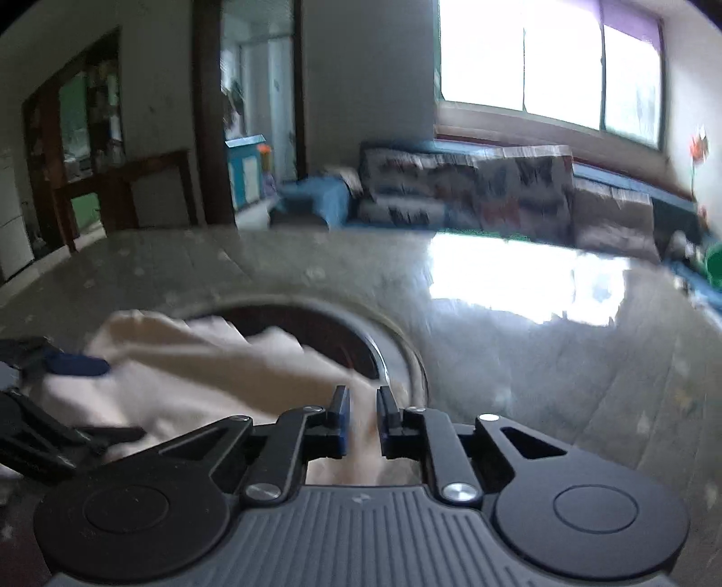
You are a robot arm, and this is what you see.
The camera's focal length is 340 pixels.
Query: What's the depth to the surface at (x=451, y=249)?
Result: It's roughly 466 millimeters from the lens.
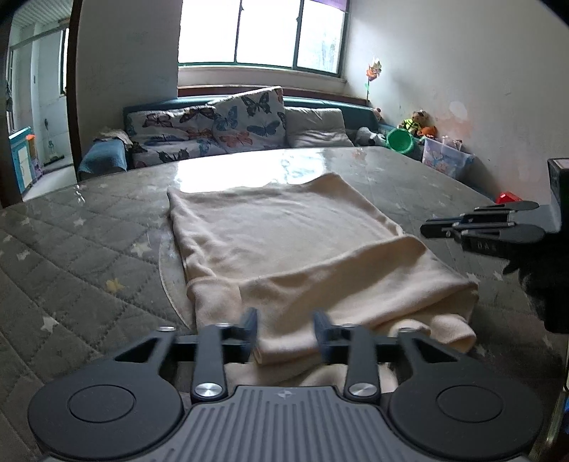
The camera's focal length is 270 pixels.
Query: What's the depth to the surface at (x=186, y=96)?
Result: It's roughly 1797 millimeters from the lens.
